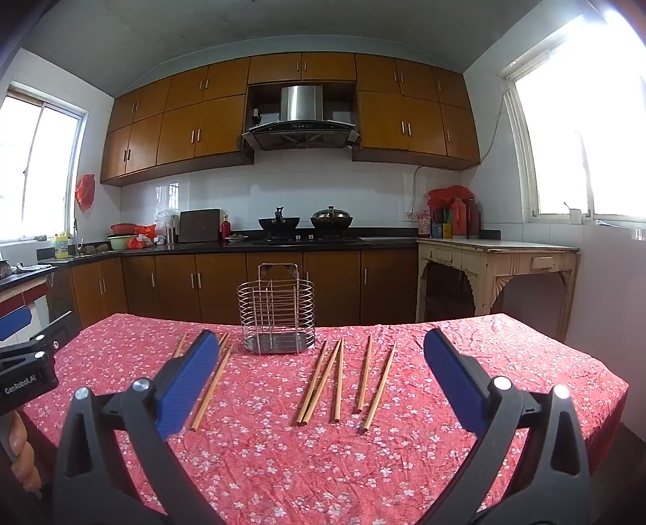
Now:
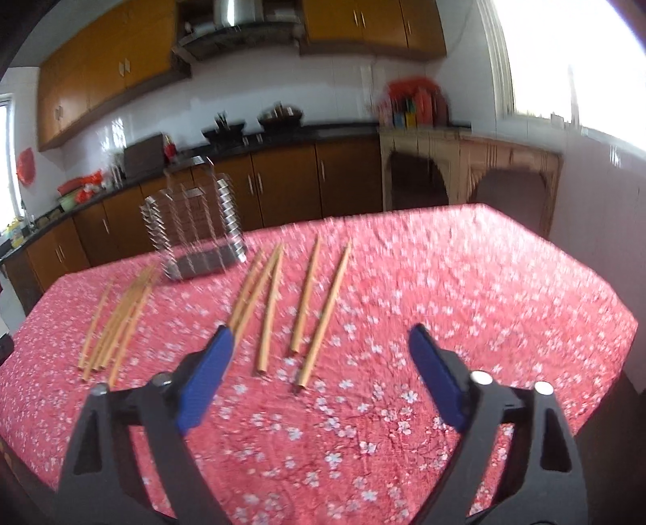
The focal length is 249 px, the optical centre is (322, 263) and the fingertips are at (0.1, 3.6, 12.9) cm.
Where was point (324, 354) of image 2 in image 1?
[379, 413]
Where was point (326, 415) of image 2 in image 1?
[381, 447]
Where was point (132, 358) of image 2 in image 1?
[221, 401]
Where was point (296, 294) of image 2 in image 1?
[357, 376]
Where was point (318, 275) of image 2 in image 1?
[372, 365]
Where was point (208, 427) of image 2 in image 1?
[296, 451]
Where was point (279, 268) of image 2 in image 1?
[342, 357]
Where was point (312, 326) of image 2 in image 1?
[370, 396]
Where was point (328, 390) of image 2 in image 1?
[382, 433]
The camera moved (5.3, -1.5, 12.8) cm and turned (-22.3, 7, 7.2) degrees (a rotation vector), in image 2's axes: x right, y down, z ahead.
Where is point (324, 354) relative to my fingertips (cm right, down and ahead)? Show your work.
In image 1: (379, 413)
Lens distortion: too large to triangulate
Estimated depth ≈ 21.9 cm
Right of the camera ≈ 0.2 cm
Down from the camera ≈ 8.4 cm
Offset = (right, down, depth) - fingertips = (0.2, 8.4, 21.9) - (0.1, 3.6, 12.9) = (0.1, 4.8, 9.0) cm
Between the fingers? no
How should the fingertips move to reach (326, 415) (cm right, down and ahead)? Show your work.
In image 1: (381, 447)
Lens distortion: too large to triangulate
Estimated depth ≈ 16.6 cm
Right of the camera ≈ 0.3 cm
Down from the camera ≈ 11.8 cm
Offset = (right, down, depth) - fingertips = (0.3, 11.8, 16.6) - (0.1, 3.6, 12.9) = (0.2, 8.2, 3.7) cm
Between the fingers? no
